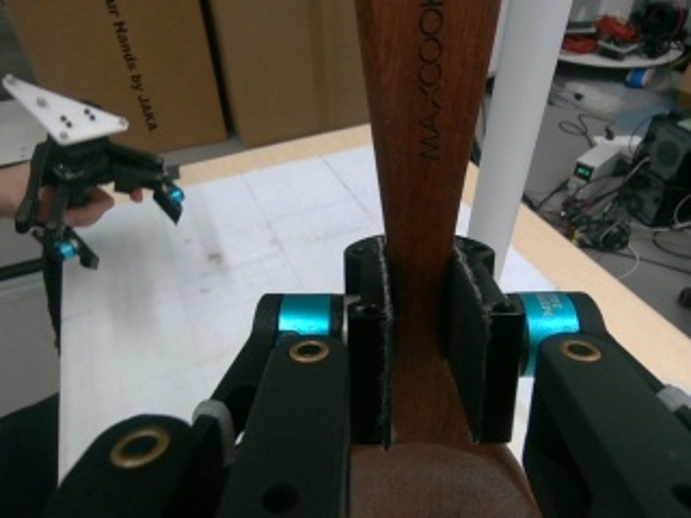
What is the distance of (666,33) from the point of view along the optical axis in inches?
102.75

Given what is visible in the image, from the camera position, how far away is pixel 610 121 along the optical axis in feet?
7.335

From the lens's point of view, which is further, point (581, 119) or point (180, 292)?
point (581, 119)

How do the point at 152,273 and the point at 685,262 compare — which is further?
the point at 685,262

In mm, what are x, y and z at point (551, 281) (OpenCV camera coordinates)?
(236, 26, 525)

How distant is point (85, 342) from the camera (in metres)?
0.484

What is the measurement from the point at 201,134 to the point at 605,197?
1.703m

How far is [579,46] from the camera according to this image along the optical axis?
102.76 inches

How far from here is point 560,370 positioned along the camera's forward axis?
0.201ft

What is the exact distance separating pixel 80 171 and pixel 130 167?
0.047m

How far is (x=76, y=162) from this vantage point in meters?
0.449

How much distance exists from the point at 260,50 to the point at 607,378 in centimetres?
206.4

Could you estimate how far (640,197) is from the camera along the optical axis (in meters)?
1.601

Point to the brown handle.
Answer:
(424, 162)

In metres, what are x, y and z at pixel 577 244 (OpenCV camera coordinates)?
(0.803, -0.049, 1.584)

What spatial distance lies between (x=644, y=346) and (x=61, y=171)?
1.920 feet

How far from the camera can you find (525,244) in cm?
57.9

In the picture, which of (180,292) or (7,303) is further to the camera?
(7,303)
